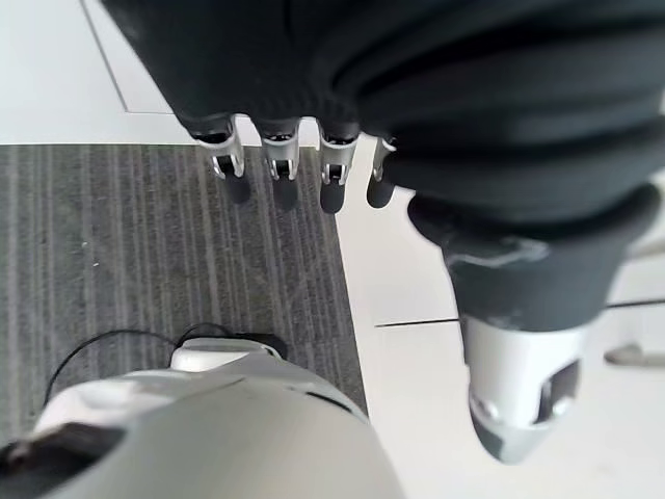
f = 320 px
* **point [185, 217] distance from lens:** 62.0cm.
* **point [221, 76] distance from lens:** 6.9cm.
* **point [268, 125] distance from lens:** 12.6cm.
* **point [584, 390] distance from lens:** 22.6cm.
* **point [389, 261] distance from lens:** 49.4cm.
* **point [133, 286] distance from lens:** 57.5cm.
